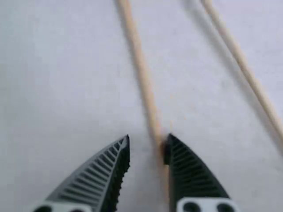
From the viewpoint of this photo, the spot at column 172, row 98 is 14.5cm away.
Straight-line distance, the spot at column 26, row 155 to the spot at column 172, row 98: 12.1cm.
The distance between the camera and the spot at column 228, row 144 comes out to 14.5cm.
From the viewpoint of this photo, the spot at column 237, row 186 is 14.7cm away.
The distance from the camera to the spot at column 105, row 94 is 14.9cm.
